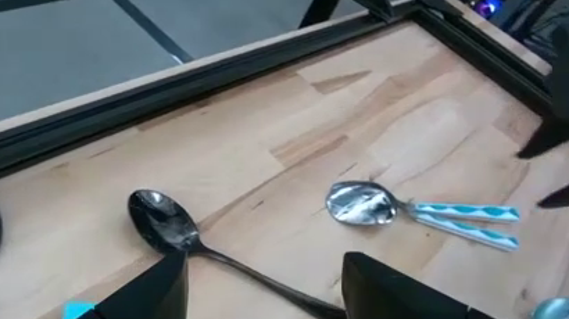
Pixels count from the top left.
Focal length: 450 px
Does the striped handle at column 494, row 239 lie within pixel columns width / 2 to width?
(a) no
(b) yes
b
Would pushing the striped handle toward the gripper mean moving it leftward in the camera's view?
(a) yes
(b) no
a
